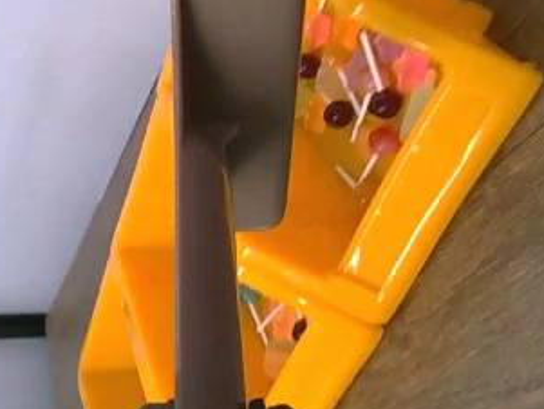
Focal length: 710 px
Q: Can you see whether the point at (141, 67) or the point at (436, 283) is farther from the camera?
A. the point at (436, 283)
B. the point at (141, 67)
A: B. the point at (141, 67)
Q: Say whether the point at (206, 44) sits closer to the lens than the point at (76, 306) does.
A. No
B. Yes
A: B. Yes
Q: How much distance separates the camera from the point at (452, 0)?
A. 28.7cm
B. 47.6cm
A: A. 28.7cm
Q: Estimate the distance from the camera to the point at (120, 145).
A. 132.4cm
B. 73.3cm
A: B. 73.3cm
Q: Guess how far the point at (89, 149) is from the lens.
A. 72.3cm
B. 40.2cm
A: A. 72.3cm
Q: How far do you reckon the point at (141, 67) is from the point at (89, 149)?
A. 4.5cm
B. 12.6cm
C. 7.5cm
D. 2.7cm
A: B. 12.6cm
